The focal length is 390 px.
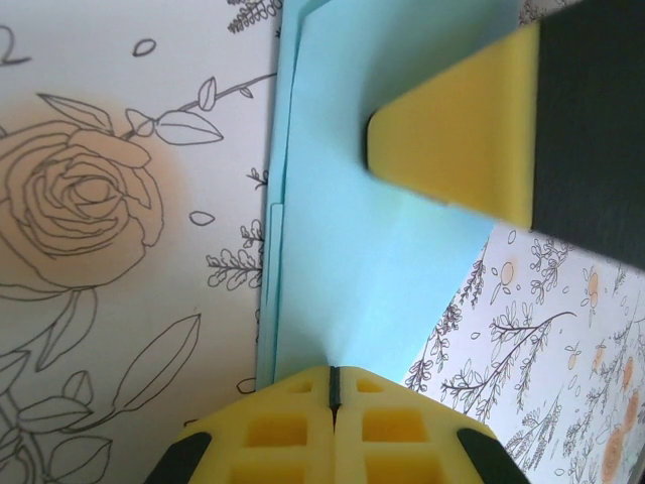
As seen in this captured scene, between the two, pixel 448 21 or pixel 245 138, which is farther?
pixel 448 21

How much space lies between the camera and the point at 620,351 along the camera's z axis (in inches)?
9.74

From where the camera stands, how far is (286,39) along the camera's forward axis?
0.264 ft

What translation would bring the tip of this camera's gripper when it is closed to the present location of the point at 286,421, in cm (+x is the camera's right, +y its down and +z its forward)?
(-0.9, -0.2, -2.3)

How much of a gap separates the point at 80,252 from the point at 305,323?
1.89 inches

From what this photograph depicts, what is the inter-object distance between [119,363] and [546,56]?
89mm

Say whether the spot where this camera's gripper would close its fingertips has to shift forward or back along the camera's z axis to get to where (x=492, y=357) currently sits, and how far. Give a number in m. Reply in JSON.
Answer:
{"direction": "forward", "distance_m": 0.053}

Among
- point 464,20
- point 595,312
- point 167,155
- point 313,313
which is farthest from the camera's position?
point 595,312

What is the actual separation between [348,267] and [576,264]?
5.87 inches

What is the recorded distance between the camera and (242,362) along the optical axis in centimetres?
8.2

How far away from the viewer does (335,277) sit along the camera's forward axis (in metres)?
0.09

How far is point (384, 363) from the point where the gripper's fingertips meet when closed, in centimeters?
2.0

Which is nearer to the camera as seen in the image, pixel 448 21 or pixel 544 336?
pixel 448 21

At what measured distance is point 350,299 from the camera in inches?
3.84

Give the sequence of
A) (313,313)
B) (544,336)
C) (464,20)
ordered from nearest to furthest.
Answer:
(313,313) → (464,20) → (544,336)

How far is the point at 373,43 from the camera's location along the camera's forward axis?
9.5 cm

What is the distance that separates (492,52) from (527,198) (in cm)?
2.6

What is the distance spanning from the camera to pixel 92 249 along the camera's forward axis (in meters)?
0.06

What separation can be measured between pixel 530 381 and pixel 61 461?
0.561 ft

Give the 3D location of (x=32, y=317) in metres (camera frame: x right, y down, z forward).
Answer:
(-0.044, 0.011, 0.059)

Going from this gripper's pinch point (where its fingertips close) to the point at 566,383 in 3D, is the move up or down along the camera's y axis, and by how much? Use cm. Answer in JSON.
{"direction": "down", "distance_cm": 3.7}

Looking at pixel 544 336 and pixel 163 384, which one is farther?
pixel 544 336

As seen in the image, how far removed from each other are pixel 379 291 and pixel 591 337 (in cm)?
17.3

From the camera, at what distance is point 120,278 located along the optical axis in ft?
0.22

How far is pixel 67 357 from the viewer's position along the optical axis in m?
0.06

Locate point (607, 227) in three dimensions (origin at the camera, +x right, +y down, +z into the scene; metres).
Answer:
(0.047, -0.003, 0.065)

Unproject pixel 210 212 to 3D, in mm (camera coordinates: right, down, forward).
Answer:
(-22, -6, 74)
